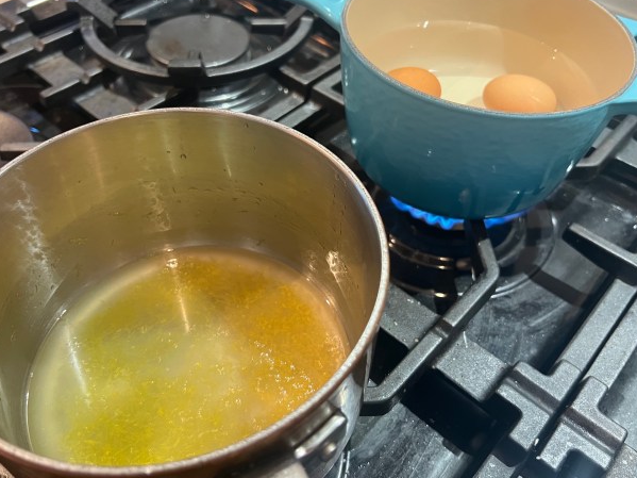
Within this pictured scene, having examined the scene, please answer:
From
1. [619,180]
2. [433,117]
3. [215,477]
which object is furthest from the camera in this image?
[619,180]

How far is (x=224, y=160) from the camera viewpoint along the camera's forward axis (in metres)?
0.45

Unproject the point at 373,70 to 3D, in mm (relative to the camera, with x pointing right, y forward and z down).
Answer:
(38, 401, -115)

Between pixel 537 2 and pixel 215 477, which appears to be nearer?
pixel 215 477

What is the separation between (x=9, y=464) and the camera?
244mm

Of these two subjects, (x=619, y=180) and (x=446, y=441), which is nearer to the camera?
(x=446, y=441)

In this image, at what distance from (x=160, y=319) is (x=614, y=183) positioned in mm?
436

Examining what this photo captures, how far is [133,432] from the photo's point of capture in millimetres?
386

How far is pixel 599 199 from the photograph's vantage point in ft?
1.81

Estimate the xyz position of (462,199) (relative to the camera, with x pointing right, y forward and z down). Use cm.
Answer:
(11, 44, -3)

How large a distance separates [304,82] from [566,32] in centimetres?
24

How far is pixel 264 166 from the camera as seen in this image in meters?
0.44

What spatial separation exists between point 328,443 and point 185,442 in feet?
0.50

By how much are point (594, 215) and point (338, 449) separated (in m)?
0.37

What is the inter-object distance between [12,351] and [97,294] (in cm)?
9

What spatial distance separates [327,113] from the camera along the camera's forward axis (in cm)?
56

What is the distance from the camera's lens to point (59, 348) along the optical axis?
45 centimetres

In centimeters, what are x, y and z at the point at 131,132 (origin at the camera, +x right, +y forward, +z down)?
(-13, 42, -8)

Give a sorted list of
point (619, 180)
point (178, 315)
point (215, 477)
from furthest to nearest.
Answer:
point (619, 180) > point (178, 315) > point (215, 477)

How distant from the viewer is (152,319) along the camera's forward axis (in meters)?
0.47

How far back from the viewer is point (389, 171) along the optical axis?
0.45 metres

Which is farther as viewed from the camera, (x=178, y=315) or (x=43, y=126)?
(x=43, y=126)

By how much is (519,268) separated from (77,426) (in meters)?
0.36
